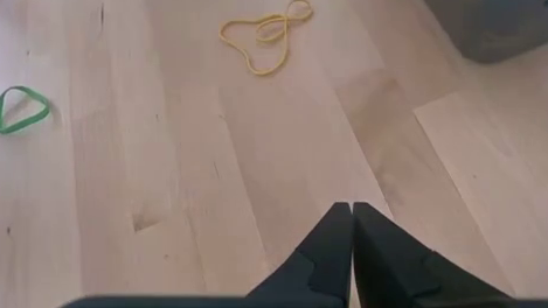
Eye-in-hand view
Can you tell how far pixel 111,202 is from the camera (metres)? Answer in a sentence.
The camera is separated from pixel 111,202 by 0.32m.
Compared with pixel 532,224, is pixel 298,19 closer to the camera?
No
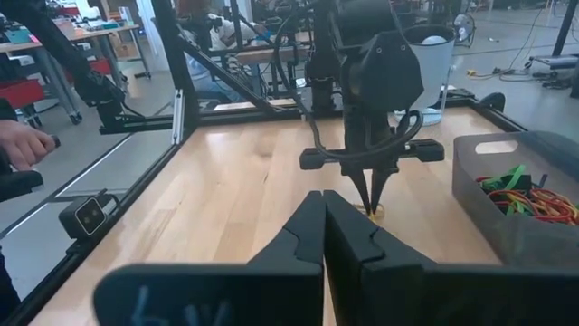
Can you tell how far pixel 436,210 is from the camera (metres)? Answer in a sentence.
The camera is separated from pixel 436,210 by 0.41m.
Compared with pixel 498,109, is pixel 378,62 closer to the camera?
Yes
